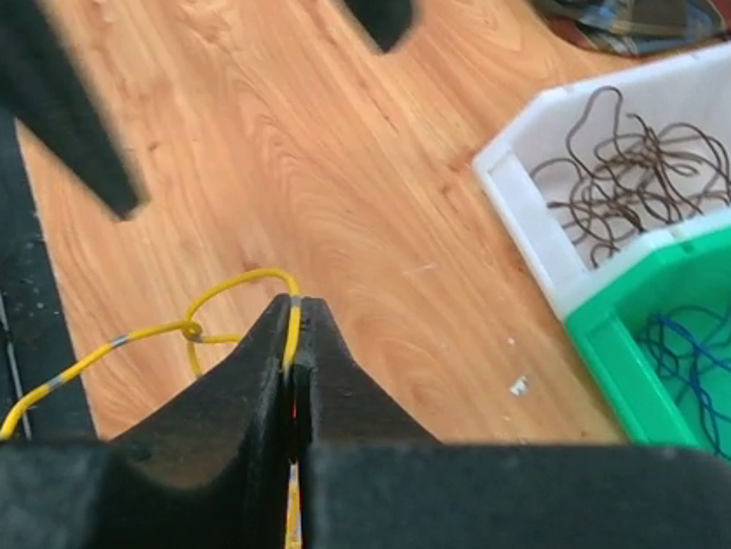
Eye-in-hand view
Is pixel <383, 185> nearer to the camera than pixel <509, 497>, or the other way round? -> pixel <509, 497>
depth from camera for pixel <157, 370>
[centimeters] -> 43.3 centimetres
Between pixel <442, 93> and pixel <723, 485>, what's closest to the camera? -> pixel <723, 485>
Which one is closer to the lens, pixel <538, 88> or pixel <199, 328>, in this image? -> pixel <199, 328>
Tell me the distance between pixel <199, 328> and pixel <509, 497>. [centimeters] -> 42.6 centimetres
